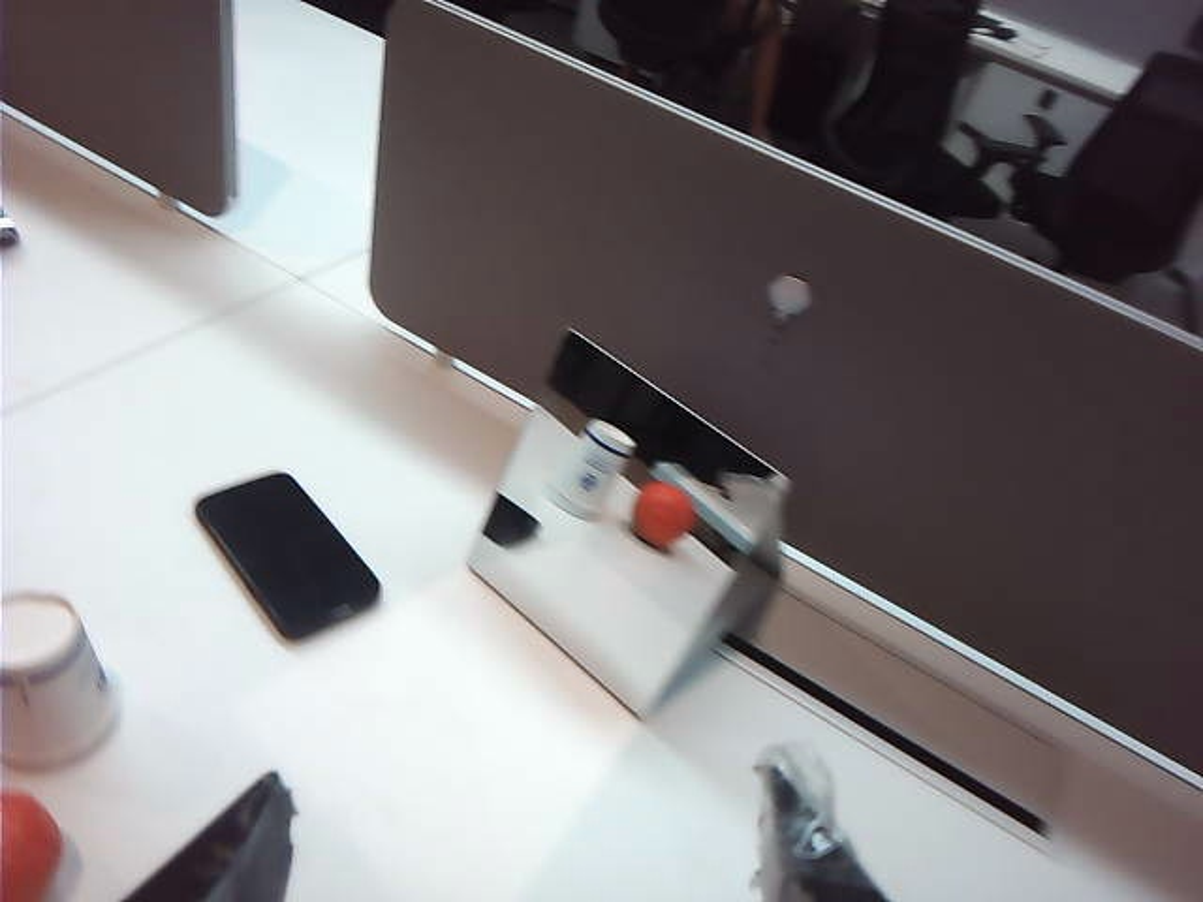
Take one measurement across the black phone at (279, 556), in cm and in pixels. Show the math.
Physical size ≈ 8.0 cm
Opposite edges: (244, 582), (328, 521)
Size in the image = √((328 - 244)² + (582 - 521)²) = 104 px
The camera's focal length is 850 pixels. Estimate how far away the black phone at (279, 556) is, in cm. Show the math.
Distance from the camera = focal length · physical size / size in the image = 850 · 8.0 / 104 = 65.4 cm
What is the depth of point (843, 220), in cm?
62.5
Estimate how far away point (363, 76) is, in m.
1.44
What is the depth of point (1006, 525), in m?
0.69
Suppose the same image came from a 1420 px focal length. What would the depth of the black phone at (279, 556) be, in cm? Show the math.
Distance from the camera = focal length · physical size / size in the image = 1420 · 8.0 / 104 = 109.2 cm
